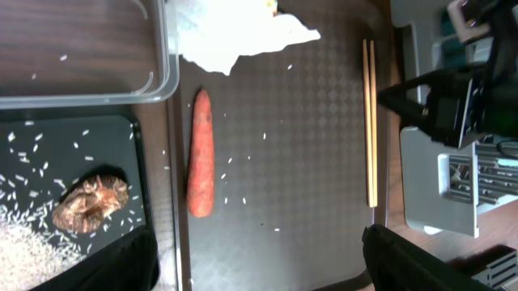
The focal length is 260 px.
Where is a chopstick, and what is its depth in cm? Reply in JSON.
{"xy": [371, 200], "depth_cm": 39.6}
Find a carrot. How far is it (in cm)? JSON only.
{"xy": [200, 182], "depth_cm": 27.7}
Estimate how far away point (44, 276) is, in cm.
24.9
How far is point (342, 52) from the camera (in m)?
0.357
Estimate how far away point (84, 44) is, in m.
0.249
